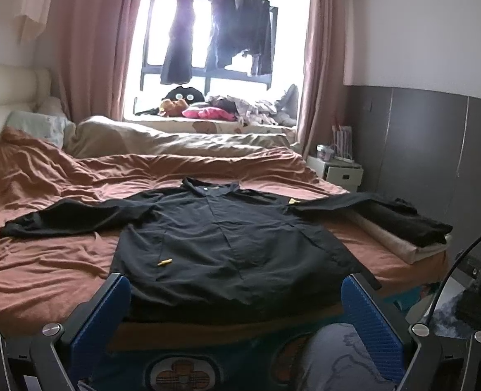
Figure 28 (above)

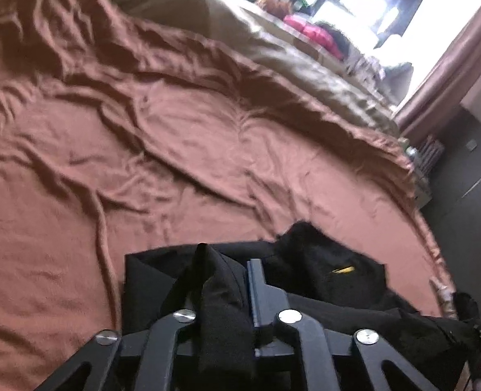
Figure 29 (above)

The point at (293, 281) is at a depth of 0.27 metres.
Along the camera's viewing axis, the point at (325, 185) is 0.56 metres out.
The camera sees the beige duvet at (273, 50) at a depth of 0.85 metres.
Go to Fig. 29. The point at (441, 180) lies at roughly 1.46 metres from the camera.
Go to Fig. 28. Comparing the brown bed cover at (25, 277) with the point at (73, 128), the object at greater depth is the point at (73, 128).
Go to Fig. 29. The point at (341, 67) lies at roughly 1.37 metres from the camera.
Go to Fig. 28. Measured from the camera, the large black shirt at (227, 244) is 0.58 metres away.
